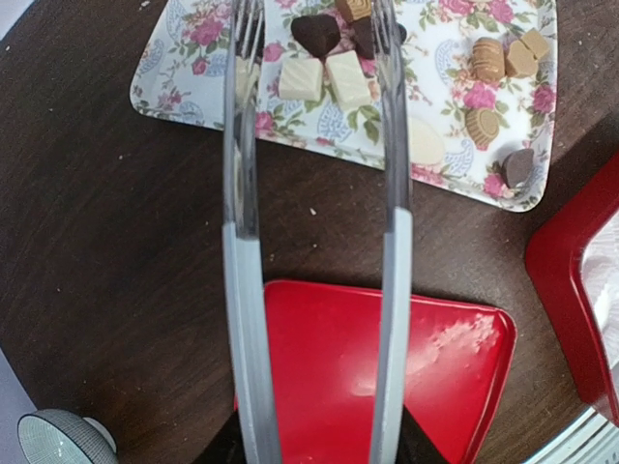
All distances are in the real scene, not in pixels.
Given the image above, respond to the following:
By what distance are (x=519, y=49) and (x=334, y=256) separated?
0.20 m

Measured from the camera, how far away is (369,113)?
196 millimetres

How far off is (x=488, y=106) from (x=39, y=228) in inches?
14.93

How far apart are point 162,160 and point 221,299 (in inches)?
4.20

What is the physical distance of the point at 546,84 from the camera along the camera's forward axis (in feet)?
0.59

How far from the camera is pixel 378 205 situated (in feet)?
0.67

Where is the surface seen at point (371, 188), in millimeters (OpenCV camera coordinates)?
(34, -33, 203)

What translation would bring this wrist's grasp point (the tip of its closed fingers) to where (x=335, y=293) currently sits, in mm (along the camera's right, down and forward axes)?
(10, -20, 112)

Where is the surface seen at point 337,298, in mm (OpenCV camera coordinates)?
(12, 36, 205)

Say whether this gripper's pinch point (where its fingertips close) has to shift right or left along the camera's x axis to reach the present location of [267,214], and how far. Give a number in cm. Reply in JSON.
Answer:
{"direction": "left", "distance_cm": 3.4}

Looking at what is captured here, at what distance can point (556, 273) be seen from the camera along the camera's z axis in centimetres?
16.1

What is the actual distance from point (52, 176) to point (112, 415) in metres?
0.22

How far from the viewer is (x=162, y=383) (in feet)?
0.72

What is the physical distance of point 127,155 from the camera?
0.21m

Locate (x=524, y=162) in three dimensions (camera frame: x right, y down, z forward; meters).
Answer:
(0.137, -0.052, 0.182)

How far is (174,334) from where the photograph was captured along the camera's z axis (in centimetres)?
21.6

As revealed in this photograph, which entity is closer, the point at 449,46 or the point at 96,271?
the point at 449,46

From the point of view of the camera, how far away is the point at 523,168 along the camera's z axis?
18.3 centimetres

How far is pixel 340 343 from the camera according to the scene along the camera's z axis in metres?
0.21

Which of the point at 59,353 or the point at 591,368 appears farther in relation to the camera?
the point at 59,353

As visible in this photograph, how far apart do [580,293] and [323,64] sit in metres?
0.21

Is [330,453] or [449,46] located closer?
[449,46]

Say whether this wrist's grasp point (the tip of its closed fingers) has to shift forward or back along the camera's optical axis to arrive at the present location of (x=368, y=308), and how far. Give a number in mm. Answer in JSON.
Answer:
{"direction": "forward", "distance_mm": 112}

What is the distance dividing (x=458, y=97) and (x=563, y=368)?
0.23 metres

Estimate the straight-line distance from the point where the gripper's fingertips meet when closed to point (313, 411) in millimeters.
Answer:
137
